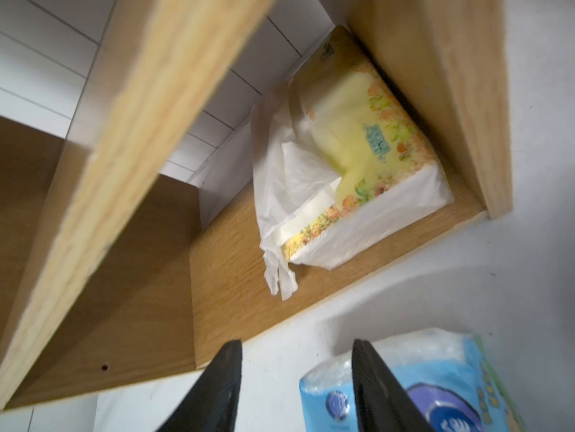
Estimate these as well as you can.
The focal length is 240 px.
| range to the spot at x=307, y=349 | 8.0 in |
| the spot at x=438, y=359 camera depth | 4.4 in |
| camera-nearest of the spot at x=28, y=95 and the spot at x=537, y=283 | the spot at x=537, y=283 |
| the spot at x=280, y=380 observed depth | 8.4 in |
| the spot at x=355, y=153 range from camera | 4.8 in |
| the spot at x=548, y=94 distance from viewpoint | 5.1 in |
